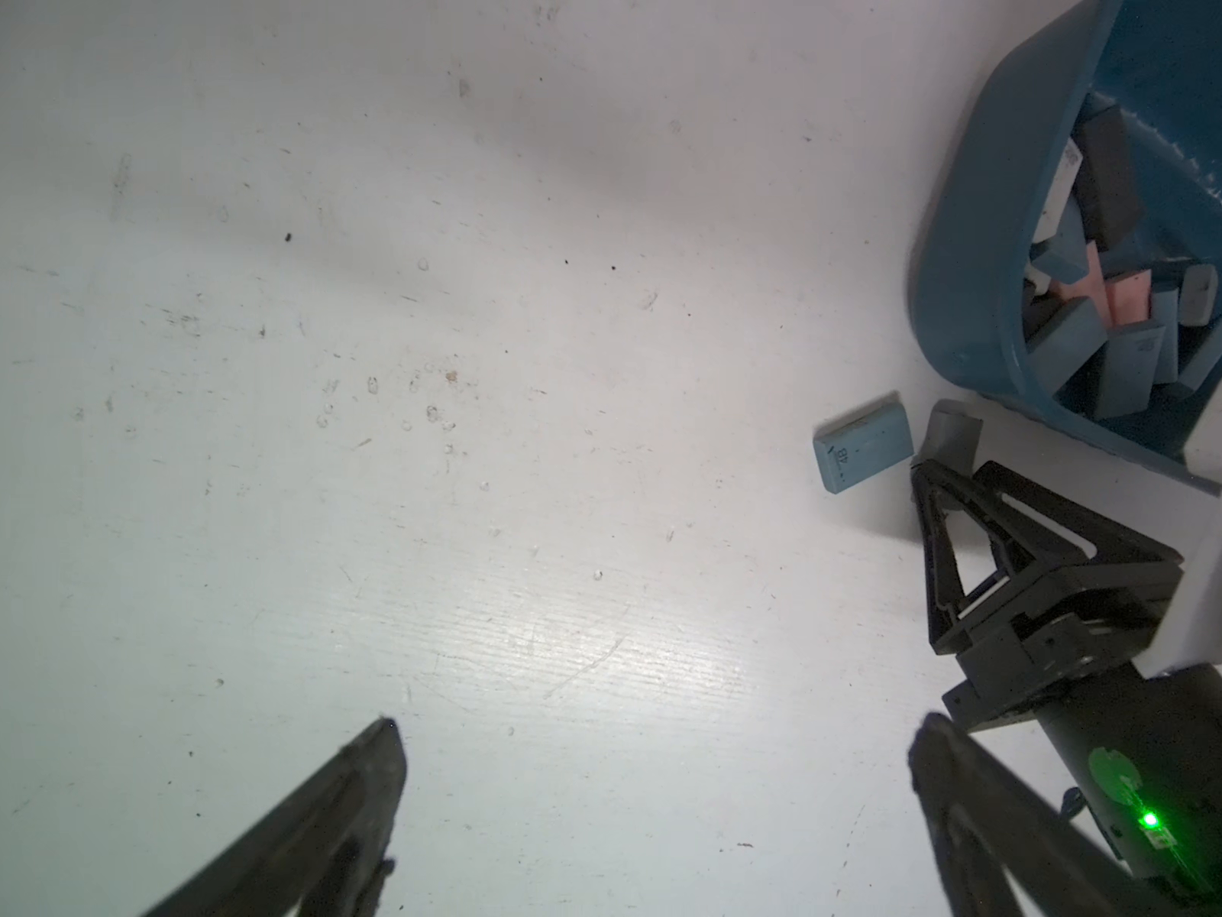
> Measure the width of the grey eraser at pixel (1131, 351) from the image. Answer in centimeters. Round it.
3cm
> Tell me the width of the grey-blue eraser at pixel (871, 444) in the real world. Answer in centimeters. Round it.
3cm
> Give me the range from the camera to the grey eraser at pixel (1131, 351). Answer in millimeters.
248mm
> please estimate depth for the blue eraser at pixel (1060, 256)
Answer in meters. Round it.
0.22m
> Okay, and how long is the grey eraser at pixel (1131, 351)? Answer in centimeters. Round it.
5cm
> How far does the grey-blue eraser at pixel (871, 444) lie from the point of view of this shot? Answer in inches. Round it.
9in
